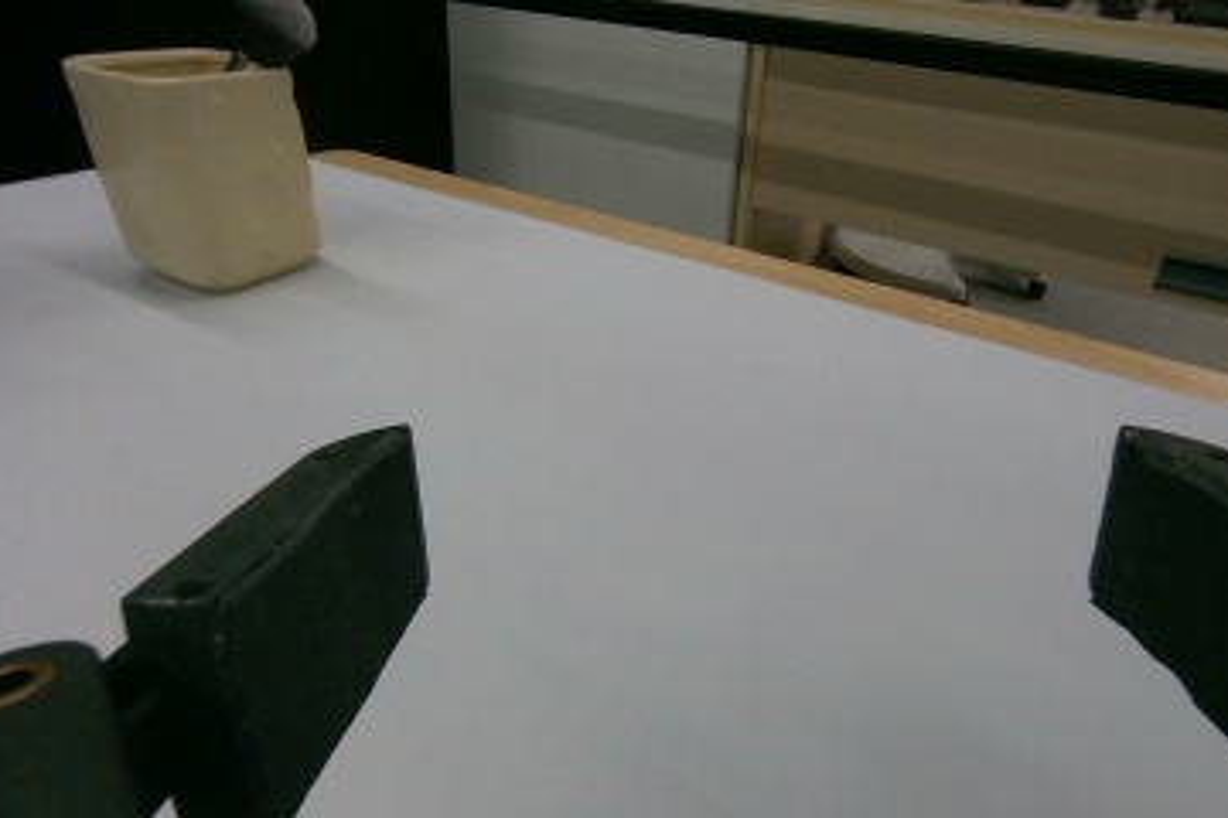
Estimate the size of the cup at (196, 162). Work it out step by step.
Real size ~ 13.6 cm
Opposite edges: (172, 51), (225, 287)
Apparent size = sqrt((225 - 172)**2 + (287 - 51)**2) = 242 px
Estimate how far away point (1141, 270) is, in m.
1.335
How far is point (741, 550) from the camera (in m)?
0.267
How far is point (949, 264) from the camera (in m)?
2.090
